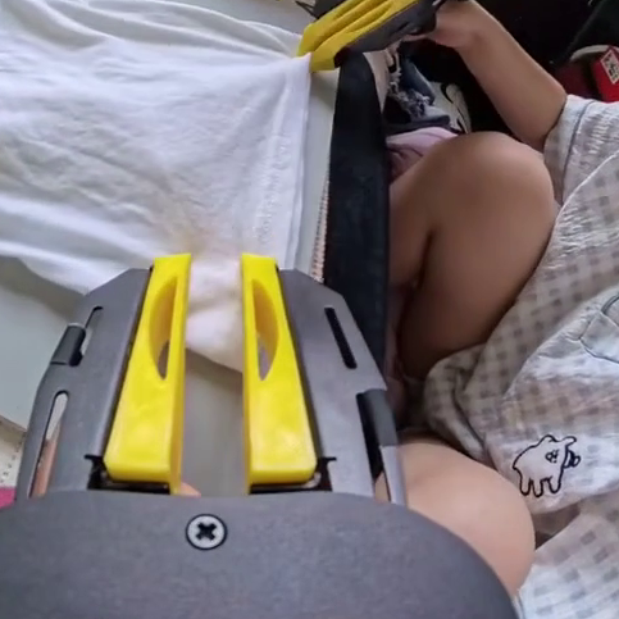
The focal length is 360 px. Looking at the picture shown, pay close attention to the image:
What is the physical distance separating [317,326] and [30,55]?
284mm

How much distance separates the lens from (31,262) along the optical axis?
0.134 m

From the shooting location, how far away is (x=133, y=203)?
0.525 feet

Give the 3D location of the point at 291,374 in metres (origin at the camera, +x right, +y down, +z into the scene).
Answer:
(-0.004, 0.015, 0.083)

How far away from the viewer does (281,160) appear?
19.5 centimetres

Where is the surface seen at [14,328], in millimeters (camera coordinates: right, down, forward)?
(-128, 14, 124)

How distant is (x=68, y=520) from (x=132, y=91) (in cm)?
23.2

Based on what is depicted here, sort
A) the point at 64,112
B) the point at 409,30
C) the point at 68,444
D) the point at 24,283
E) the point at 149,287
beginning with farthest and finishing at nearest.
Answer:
the point at 409,30 → the point at 64,112 → the point at 24,283 → the point at 149,287 → the point at 68,444

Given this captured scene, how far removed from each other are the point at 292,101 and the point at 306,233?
0.099 metres

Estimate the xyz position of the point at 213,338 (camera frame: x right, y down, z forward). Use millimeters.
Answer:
(-41, 13, 153)

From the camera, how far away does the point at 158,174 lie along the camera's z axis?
0.545 feet

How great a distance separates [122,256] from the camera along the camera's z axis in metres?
0.151

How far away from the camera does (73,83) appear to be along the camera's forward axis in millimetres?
168

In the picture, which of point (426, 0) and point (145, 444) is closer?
point (145, 444)

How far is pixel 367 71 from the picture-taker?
28.0 cm

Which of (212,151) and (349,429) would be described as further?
(212,151)

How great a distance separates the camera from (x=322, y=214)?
20.1 centimetres

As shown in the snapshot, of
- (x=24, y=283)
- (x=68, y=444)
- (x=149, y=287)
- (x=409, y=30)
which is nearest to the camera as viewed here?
(x=68, y=444)

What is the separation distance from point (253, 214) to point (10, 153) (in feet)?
0.486

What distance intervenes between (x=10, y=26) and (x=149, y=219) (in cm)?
25.0

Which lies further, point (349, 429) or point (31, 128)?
point (31, 128)

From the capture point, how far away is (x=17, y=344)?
12.3 centimetres

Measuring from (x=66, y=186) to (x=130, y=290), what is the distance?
0.112m
